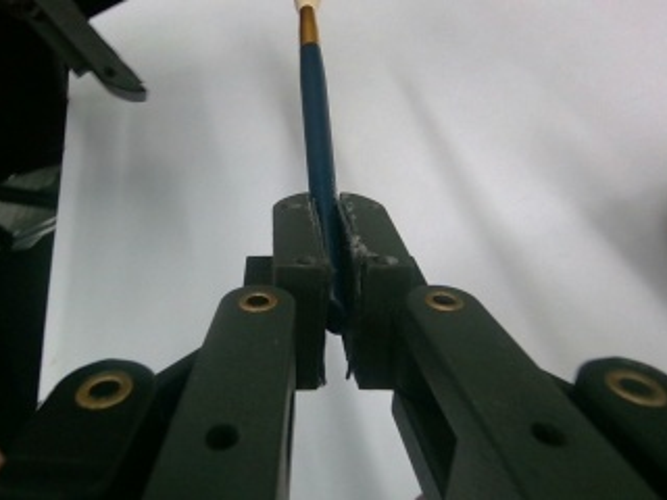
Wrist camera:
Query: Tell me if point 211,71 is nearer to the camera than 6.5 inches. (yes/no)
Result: No.
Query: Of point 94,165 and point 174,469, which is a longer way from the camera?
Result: point 94,165
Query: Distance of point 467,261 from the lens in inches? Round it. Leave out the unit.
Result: 7
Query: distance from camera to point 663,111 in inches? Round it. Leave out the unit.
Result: 8
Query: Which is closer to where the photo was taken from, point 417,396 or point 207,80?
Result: point 417,396
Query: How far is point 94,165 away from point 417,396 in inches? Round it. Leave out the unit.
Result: 11
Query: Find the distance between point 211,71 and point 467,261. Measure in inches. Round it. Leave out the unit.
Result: 9
